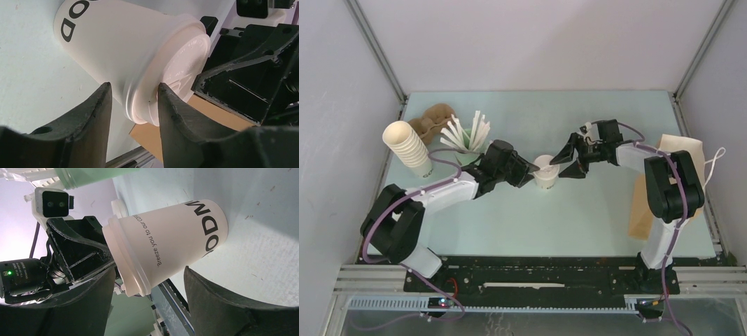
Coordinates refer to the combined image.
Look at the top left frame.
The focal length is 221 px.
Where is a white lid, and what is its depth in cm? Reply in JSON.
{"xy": [179, 65], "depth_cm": 14.9}
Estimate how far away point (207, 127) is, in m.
0.074
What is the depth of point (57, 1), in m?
0.191
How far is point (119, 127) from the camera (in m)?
0.420
